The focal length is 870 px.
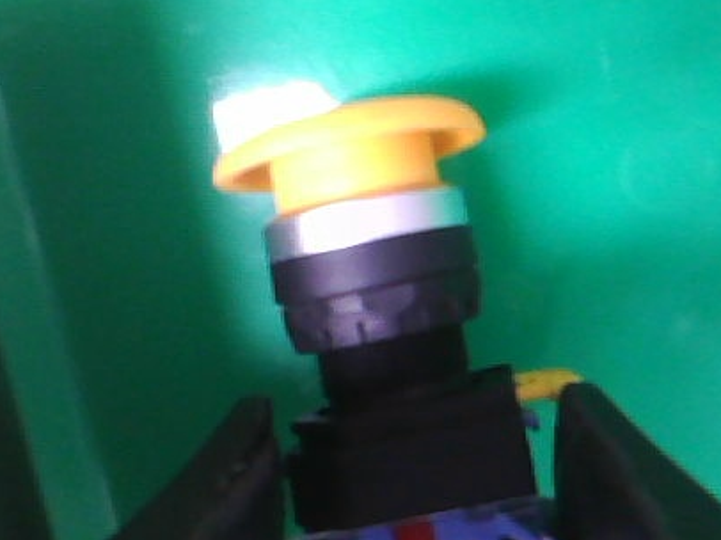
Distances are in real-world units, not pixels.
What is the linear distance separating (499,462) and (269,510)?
0.088 feet

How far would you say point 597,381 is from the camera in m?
0.146

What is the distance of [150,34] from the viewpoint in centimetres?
13.9

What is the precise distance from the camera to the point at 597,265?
0.142m

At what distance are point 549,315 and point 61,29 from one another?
0.298ft

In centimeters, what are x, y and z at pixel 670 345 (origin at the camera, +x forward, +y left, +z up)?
(14.4, -5.1, -1.3)

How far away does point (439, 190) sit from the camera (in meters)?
0.109

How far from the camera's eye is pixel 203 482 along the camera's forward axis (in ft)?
0.303

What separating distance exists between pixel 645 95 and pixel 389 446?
0.072 m

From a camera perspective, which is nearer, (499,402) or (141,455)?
(499,402)

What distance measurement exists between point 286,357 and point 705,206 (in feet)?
0.240

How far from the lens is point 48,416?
0.153 metres

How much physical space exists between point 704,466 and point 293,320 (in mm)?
80

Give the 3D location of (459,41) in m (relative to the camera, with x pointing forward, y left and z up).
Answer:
(0.136, -0.016, 0.036)

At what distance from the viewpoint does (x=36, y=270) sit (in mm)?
149

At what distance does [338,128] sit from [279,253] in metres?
0.018

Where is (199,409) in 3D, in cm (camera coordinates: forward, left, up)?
(15.2, 2.7, -2.3)

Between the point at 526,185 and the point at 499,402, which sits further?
the point at 526,185

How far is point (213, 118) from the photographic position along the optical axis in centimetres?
14.1

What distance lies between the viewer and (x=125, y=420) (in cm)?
15.3
